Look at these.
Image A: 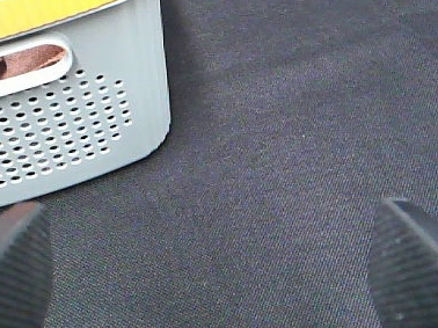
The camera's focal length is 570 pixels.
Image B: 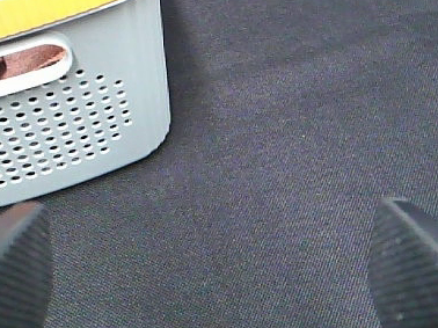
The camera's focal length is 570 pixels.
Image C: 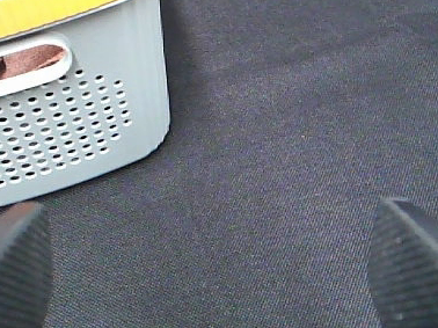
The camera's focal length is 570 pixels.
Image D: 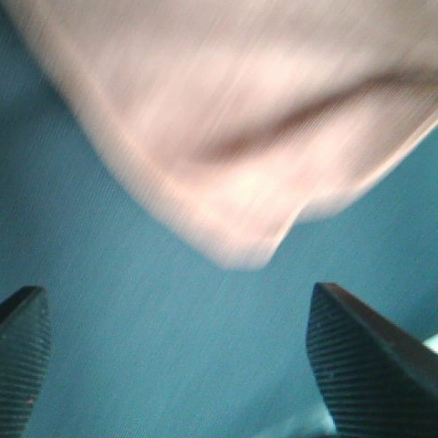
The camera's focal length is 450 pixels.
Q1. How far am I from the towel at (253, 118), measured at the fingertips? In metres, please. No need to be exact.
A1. 0.18 m.

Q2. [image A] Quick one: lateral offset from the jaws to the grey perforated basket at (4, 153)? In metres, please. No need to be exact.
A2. 0.13 m left.

